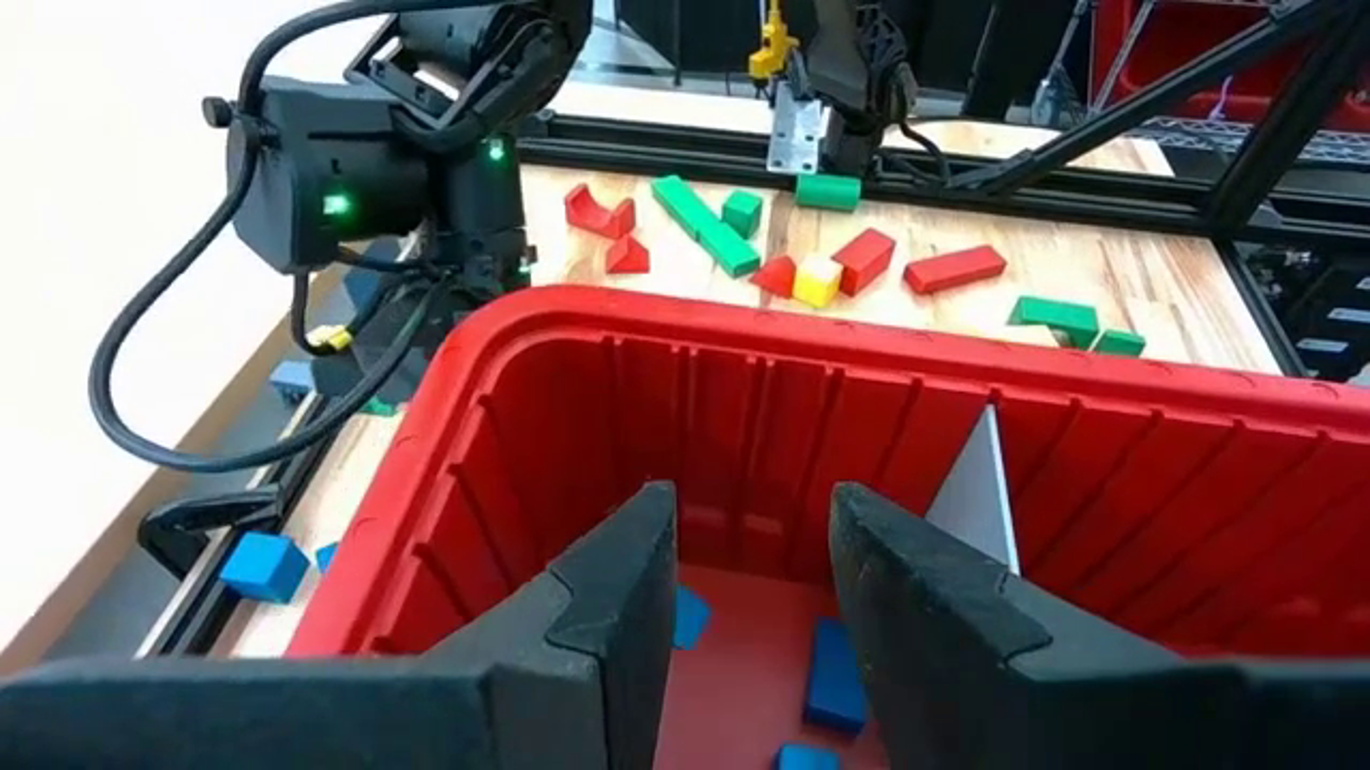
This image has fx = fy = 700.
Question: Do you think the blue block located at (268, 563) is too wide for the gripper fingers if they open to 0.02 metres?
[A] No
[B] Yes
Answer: [B] Yes

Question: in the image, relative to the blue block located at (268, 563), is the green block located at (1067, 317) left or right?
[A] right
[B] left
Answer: [A] right

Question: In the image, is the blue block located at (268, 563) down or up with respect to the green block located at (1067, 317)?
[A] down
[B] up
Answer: [A] down

